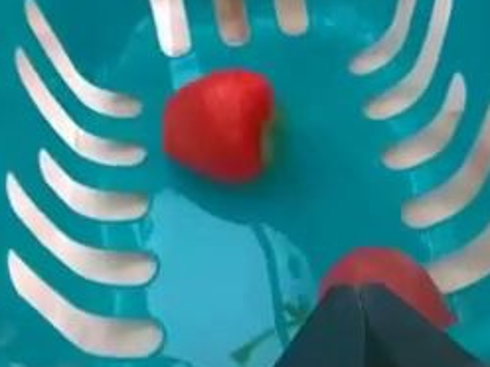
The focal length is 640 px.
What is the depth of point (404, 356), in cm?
7.7
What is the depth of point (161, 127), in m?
0.253
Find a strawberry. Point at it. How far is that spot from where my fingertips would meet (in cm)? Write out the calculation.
Where the fingertips would meet: at (363, 304), depth: about 10.9 cm
Strawberry: at (220, 111), depth: about 22.7 cm
Forward = object depth - fingertip depth = 22.7 - 10.9 = 11.8 cm
Right of the fingertips: about -3.9 cm
Down from the fingertips: about -4.9 cm
Straight-line distance = sqrt(forward^2 + right^2 + down^2) = sqrt(11.8^2 + (-3.9)^2 + (-4.9)^2) = 13.4 cm
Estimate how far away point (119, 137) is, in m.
0.251
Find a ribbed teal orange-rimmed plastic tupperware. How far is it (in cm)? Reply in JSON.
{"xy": [89, 273], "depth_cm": 21.5}
